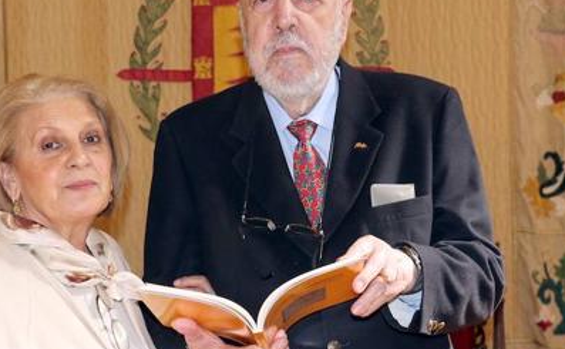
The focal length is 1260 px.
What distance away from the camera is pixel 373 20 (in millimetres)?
5489

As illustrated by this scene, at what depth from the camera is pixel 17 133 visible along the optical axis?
104 inches

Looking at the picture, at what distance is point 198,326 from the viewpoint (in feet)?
7.22

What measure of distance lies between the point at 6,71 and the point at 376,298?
12.3ft

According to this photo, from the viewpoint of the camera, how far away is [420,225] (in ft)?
7.69

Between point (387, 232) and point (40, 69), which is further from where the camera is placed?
point (40, 69)

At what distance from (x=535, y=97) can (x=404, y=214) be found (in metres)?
3.31

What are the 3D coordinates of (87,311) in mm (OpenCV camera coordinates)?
(-400, 280, 2565)

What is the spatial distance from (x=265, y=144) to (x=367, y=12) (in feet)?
10.3

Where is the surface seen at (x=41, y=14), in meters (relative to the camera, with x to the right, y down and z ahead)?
(-1.06, -0.70, 5.52)

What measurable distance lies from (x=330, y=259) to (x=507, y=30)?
3381 millimetres

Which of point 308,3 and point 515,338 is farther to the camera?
point 515,338

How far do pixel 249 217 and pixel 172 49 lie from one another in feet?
10.5

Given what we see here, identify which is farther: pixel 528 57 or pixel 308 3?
pixel 528 57

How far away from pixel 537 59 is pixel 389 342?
339 cm

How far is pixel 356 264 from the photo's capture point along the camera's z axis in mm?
2038

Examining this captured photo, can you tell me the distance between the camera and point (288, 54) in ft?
7.98

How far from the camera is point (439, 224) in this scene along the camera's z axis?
2390 mm

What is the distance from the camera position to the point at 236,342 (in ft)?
7.39

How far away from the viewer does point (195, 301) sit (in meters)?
2.08

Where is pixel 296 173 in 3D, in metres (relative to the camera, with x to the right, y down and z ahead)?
(0.03, 0.00, 2.44)
